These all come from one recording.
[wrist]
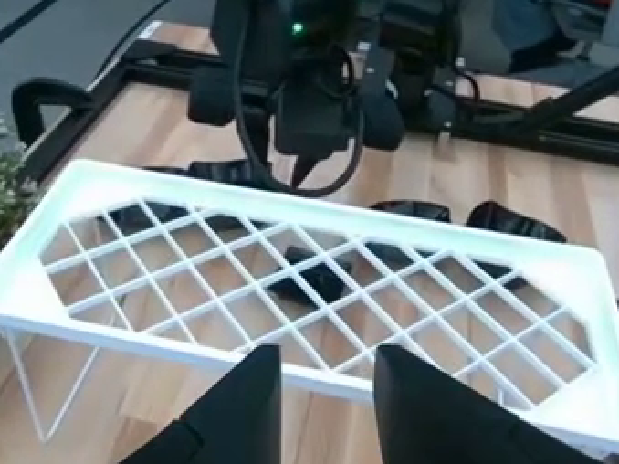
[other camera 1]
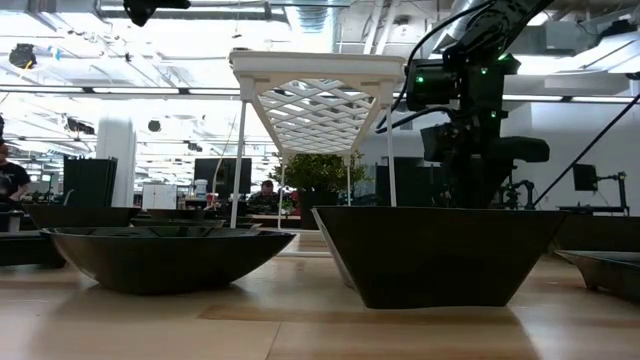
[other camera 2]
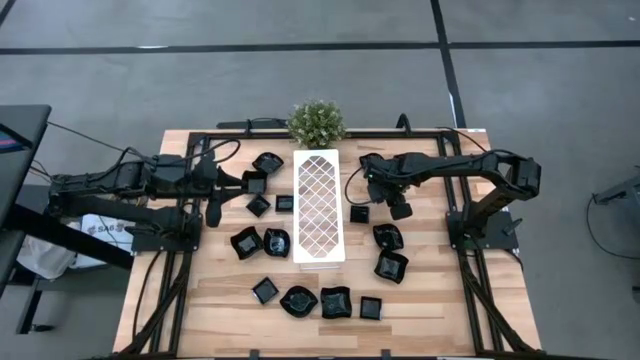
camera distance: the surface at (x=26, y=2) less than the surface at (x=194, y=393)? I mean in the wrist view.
no
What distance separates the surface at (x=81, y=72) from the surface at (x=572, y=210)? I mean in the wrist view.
approx. 2.32 m
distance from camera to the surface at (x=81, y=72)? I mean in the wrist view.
approx. 2.50 m
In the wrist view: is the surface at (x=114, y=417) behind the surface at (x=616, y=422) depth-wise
yes
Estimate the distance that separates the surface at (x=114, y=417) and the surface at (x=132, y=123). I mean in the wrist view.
approx. 0.40 m
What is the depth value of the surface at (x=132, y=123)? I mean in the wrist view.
approx. 0.71 m
